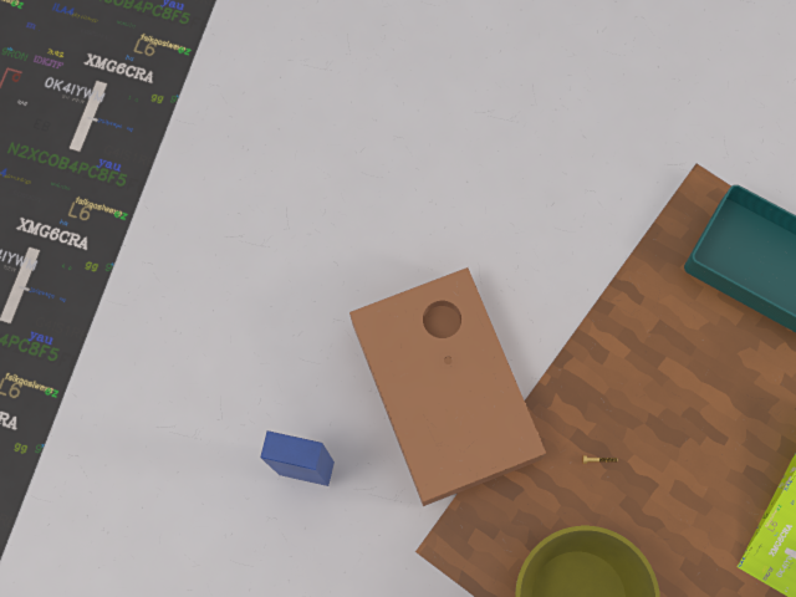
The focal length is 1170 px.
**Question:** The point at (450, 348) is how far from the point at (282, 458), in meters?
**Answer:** 0.187

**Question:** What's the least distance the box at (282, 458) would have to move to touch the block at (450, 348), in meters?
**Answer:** 0.059

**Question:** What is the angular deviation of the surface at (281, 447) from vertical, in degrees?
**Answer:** 90

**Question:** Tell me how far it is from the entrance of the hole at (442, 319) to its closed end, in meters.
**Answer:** 0.019

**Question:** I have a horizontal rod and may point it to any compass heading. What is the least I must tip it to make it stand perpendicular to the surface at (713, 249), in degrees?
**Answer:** 90

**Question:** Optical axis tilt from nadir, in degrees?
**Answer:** 15

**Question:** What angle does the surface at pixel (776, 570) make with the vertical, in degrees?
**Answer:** 71

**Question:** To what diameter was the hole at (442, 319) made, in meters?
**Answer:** 0.034

